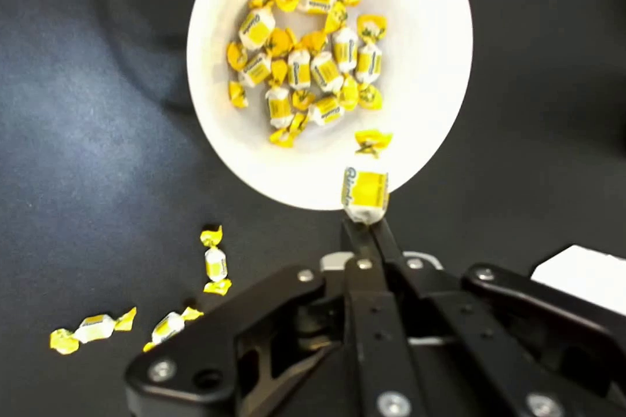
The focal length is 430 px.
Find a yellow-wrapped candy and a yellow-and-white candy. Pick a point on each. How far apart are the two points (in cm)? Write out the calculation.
Yellow-wrapped candy: at (239, 100), depth ≈ 27.6 cm
Yellow-and-white candy: at (324, 68), depth ≈ 27.9 cm
Gap in the image plane ≈ 6.0 cm
Depth gap = 27.9 - 27.6 = 0.3 cm
Distance = √(gap in the image plane² + depth gap²) = √(6.0² + 0.3²) = 6.0 cm
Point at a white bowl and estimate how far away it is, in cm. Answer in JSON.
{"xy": [295, 175], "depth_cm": 27.4}
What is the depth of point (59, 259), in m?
0.305
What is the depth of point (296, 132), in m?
0.302
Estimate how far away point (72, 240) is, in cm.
30.2
